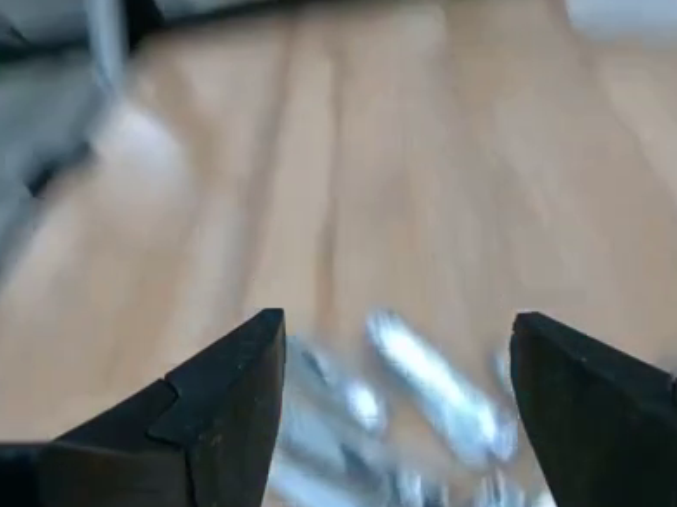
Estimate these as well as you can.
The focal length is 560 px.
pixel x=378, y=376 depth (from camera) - 256 millimeters
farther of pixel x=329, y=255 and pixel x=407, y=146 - Pixel x=407, y=146
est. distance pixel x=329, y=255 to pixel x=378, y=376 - 88 millimeters
